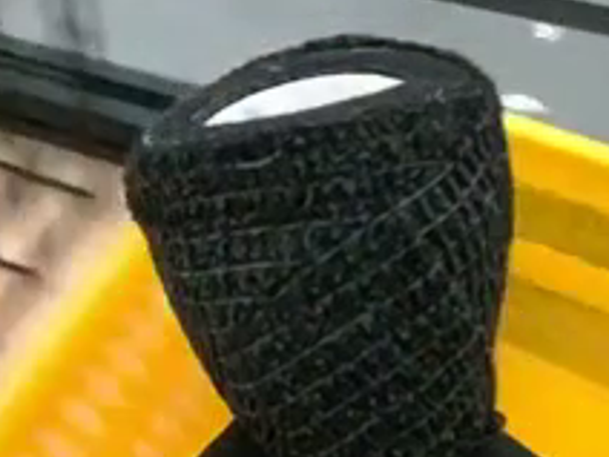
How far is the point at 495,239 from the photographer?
0.275 feet

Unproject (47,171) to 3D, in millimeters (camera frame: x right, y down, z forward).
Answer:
(-71, -15, 253)

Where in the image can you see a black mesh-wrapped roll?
[326,254]

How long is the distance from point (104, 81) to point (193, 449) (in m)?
0.109

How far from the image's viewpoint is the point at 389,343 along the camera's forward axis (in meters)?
0.079

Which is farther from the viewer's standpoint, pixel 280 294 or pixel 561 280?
pixel 561 280

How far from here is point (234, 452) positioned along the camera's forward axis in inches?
3.48

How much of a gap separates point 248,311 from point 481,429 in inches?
1.02

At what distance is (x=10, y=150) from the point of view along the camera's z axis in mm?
258

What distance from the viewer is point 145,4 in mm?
1673

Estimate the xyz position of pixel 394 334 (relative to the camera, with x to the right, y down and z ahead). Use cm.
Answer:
(0.8, 0.9, 7.9)

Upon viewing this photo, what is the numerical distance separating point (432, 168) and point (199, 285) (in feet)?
0.073

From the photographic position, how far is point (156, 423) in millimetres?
179

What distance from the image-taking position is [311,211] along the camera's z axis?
77 millimetres

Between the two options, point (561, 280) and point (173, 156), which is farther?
point (561, 280)

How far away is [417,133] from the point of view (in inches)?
3.06

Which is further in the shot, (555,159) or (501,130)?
(555,159)
